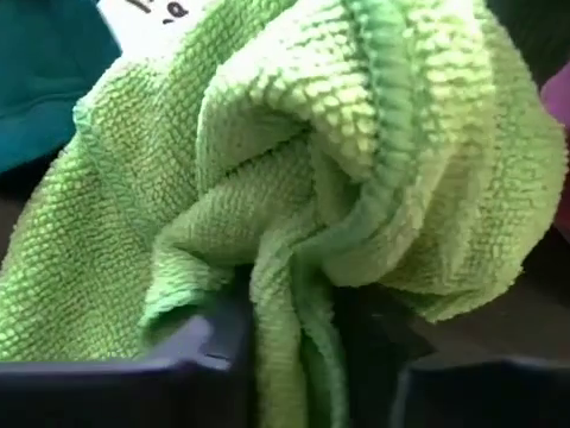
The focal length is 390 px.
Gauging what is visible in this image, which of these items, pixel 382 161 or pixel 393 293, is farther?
pixel 393 293

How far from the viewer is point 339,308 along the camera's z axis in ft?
0.288

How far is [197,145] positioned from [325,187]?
2.9cm

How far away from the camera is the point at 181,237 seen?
3.36 inches

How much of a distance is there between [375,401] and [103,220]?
0.074m

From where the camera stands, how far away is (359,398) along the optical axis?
80mm

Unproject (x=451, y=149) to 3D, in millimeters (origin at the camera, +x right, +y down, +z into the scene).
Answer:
(28, -11, 67)

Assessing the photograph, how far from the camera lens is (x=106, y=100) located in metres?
0.086

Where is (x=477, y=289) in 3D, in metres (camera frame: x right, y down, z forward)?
(0.040, 0.016, 0.083)

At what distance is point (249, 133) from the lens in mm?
74

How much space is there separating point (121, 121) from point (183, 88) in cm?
1.7

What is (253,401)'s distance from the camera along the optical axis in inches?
2.98

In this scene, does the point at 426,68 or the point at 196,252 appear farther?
the point at 196,252

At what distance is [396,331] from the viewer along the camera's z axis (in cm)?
6.9

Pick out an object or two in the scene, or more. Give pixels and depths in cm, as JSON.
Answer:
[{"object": "crumpled lime-green terry towel", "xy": [324, 167], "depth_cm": 7.3}]

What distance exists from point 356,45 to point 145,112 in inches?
1.90

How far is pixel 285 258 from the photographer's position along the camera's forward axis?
7.7cm

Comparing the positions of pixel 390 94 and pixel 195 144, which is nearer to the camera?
pixel 390 94
